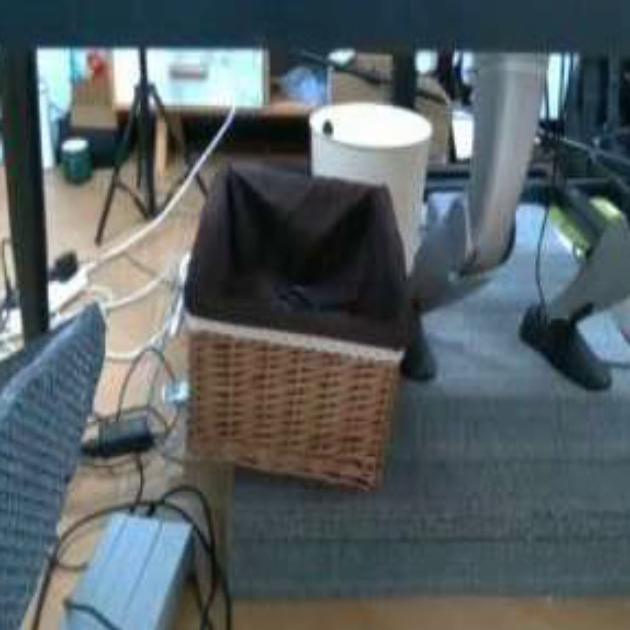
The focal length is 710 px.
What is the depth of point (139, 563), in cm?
104.3
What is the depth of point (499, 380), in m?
1.311
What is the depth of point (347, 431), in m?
1.044
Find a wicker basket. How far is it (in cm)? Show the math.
Location: (299, 405)
Endpoints: (193, 388), (390, 421)
Size in the image = sqrt((390 - 193)^2 + (421 - 388)^2) = 200 px
True size ≈ 28.6 cm
Distance = focal length * true size / size in the image = 710 * 28.6 / 200 = 101.5 cm
